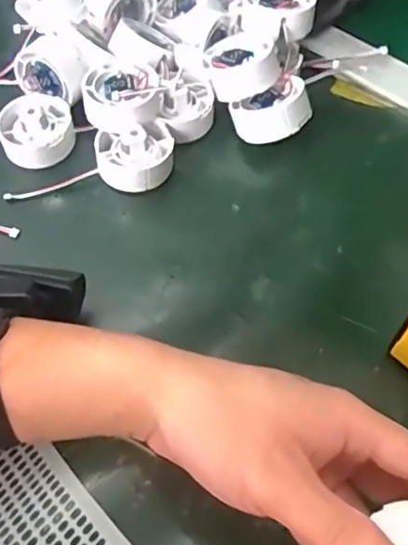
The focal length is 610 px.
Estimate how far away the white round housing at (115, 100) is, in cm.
44.2
